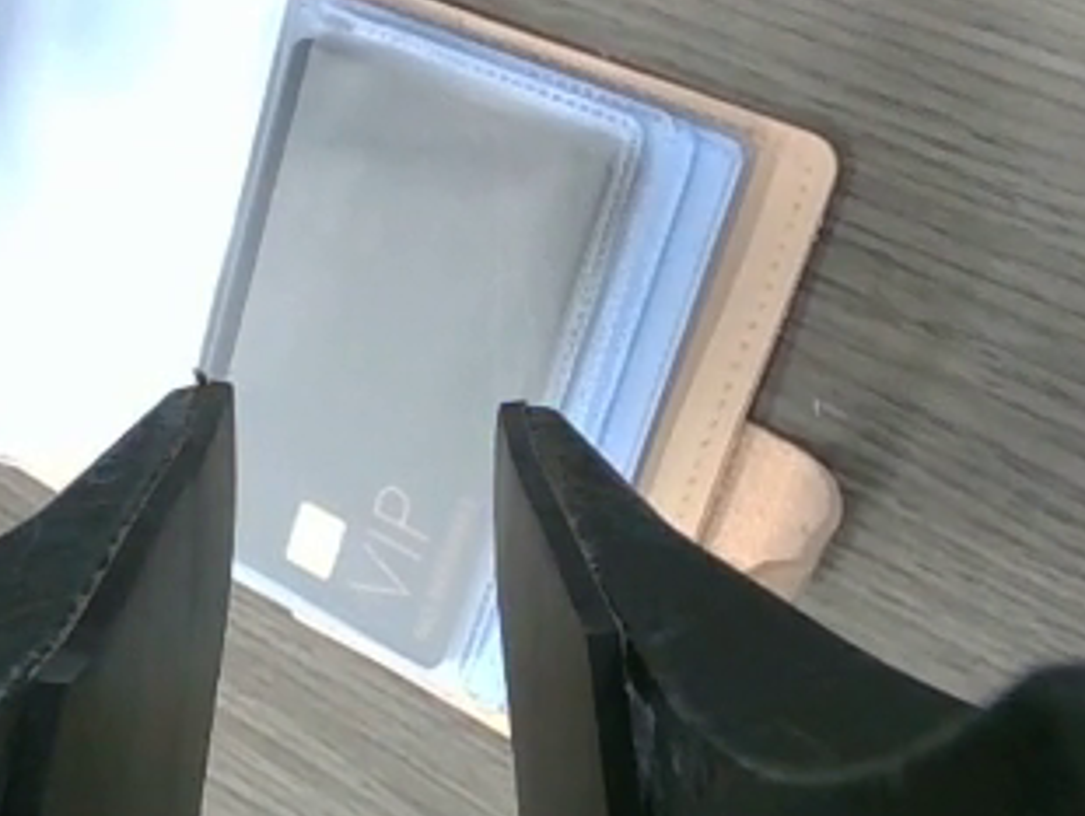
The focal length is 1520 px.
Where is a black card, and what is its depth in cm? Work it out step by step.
Location: (439, 180)
Edge pixels: (327, 607), (467, 79)
Size in pixels = sqrt((467 - 327)^2 + (607 - 79)^2) = 546 px
Physical size ≈ 8.7 cm
Depth = focal length * physical size / size in pixels = 1520 * 8.7 / 546 = 24.2 cm
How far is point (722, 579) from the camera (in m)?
0.098
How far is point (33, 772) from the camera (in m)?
0.070
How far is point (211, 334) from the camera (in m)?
0.247
